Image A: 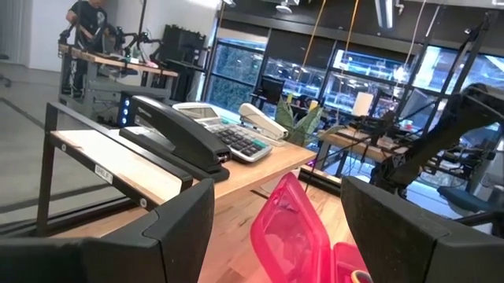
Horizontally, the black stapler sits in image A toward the left.
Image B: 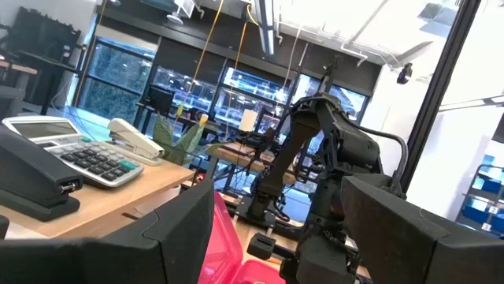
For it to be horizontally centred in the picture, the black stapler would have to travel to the right.
